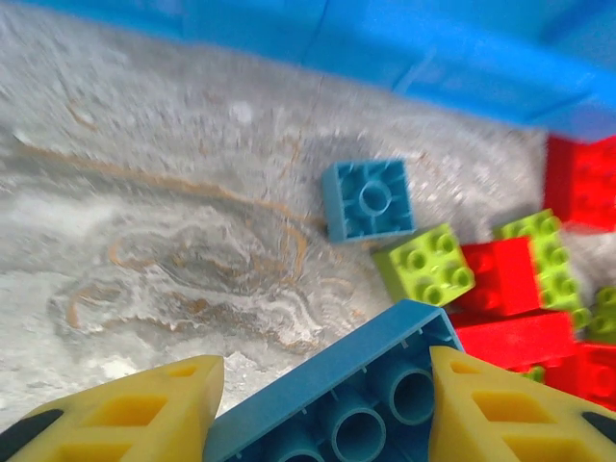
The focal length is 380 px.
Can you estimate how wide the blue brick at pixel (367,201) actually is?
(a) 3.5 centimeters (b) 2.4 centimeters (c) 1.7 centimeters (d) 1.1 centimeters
(a)
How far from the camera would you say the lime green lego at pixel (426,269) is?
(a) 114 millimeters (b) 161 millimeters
(b)
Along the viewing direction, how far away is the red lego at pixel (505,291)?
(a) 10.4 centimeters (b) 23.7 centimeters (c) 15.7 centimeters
(c)
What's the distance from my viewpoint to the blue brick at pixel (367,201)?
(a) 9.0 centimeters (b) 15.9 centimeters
(b)
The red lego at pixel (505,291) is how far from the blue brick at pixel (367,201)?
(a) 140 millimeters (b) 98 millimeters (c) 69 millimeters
(c)
